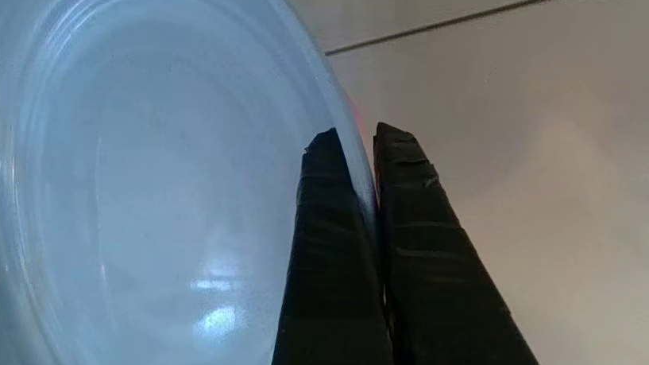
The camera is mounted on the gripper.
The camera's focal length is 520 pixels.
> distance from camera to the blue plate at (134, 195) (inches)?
7.5
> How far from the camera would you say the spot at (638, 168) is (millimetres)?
260
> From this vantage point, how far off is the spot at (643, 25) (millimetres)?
240
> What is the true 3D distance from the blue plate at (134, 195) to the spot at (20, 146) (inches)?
2.3
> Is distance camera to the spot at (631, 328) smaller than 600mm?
yes
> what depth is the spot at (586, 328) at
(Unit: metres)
0.308
